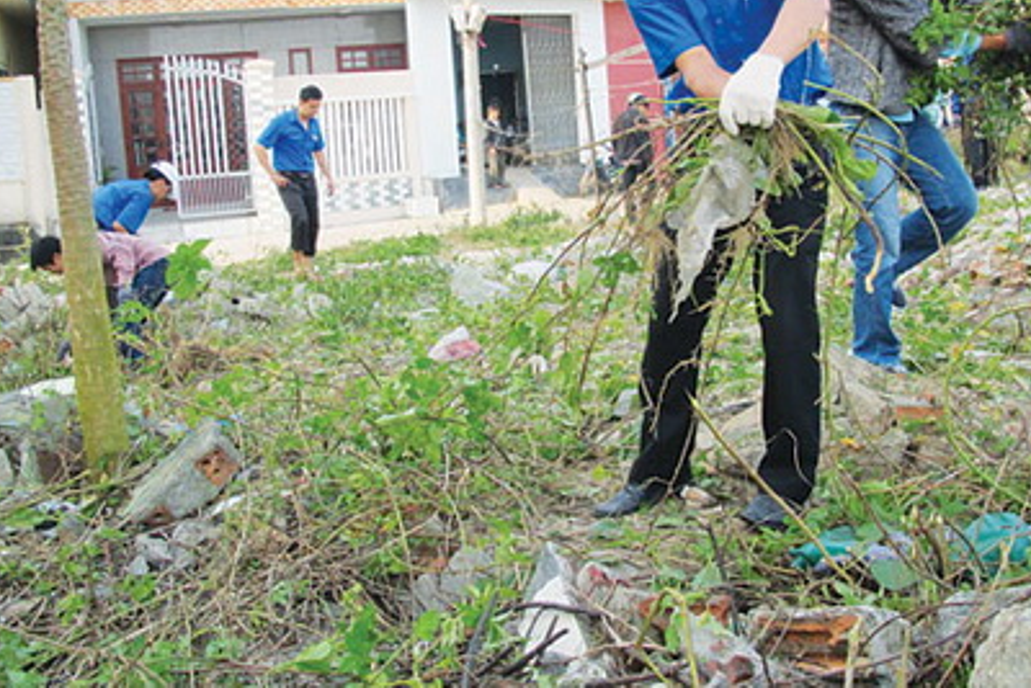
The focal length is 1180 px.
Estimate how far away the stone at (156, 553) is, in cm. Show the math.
Edges: (136, 551), (171, 551)
Real size ≈ 8.6 cm
Apparent size = 171 − 136 = 35 px
Distance from the camera = focal length × real size ÷ apparent size = 1180 × 8.6 ÷ 35 = 289.9 cm
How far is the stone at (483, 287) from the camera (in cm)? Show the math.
Edges: (449, 288), (509, 288)
Real size ≈ 35.2 cm
Apparent size = 509 − 449 = 60 px
Distance from the camera = focal length × real size ÷ apparent size = 1180 × 35.2 ÷ 60 = 692.3 cm
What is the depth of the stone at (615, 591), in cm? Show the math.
Edges: (575, 573), (650, 614)
Real size ≈ 15.9 cm
Apparent size = √((650 − 575)² + (614 − 573)²) = 85 px
Distance from the camera = focal length × real size ÷ apparent size = 1180 × 15.9 ÷ 85 = 220.7 cm
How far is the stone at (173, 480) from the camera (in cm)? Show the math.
Edges: (124, 522), (223, 432)
Real size ≈ 35.9 cm
Apparent size = √((223 − 124)² + (522 − 432)²) = 134 px
Distance from the camera = focal length × real size ÷ apparent size = 1180 × 35.9 ÷ 134 = 316.1 cm
